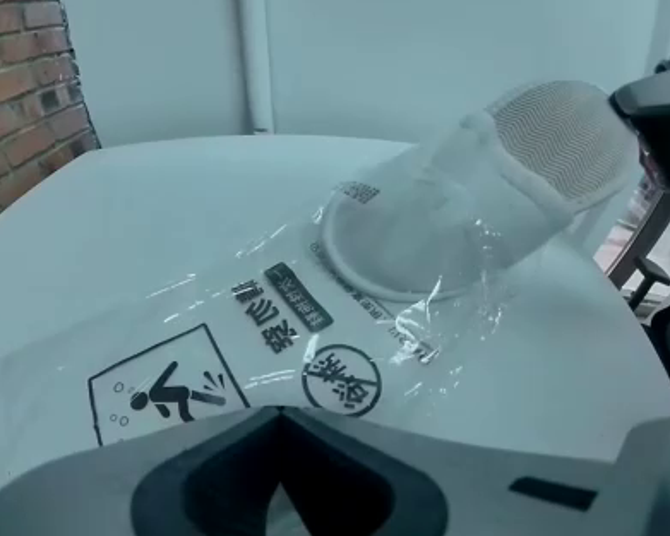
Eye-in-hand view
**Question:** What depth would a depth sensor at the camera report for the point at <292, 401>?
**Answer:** 12.1 centimeters

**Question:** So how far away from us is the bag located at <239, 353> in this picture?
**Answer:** 12.8 centimeters

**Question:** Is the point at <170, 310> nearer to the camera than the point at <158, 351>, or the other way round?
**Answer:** the point at <158, 351>

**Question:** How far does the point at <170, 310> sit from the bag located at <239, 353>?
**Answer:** 5.3 centimeters

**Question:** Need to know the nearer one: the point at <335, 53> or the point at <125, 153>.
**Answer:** the point at <125, 153>

